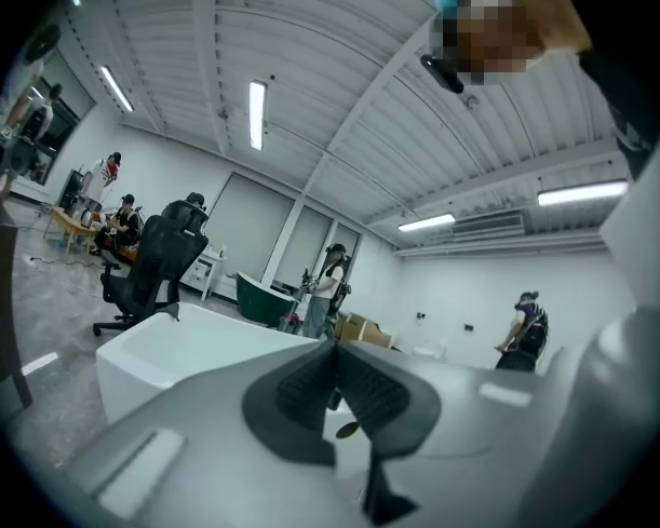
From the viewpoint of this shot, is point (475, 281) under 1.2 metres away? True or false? false
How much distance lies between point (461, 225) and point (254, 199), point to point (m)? I get 4.04 metres.
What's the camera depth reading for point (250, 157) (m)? About 2.73 metres.
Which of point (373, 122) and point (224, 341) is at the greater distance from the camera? Point (373, 122) lies farther out.
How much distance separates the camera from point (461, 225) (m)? It's 2.32 metres away.
